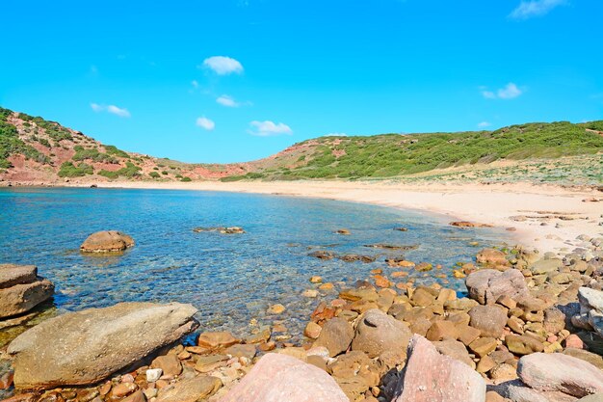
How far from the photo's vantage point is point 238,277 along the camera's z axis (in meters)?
11.3

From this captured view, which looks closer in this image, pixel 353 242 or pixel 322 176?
pixel 353 242

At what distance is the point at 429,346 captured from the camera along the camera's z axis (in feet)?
13.6

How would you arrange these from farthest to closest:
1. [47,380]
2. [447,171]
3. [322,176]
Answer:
1. [322,176]
2. [447,171]
3. [47,380]

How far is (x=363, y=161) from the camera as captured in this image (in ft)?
249

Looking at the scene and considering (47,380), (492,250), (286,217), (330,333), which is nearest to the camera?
(47,380)

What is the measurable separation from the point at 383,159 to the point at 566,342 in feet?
225

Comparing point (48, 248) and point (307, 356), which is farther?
point (48, 248)

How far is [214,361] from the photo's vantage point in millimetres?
6250

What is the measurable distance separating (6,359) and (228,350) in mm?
3678

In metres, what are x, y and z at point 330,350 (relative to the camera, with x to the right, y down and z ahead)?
(0.53, 2.71, 6.63)

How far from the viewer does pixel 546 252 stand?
44.0 feet

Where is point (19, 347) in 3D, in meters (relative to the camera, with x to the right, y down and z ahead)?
(-4.41, 2.29, 5.73)

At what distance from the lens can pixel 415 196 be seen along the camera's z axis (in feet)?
120

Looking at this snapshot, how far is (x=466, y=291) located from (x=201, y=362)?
24.0 feet

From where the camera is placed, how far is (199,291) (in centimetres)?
991

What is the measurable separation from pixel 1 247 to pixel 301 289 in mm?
13017

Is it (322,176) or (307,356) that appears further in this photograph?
(322,176)

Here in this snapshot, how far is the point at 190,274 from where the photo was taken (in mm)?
11602

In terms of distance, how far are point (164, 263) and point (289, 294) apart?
5.44 m

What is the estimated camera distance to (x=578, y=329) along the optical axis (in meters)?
6.49

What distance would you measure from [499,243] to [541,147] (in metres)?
42.0

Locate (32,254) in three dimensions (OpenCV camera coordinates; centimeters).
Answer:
(-1006, 201, 1367)
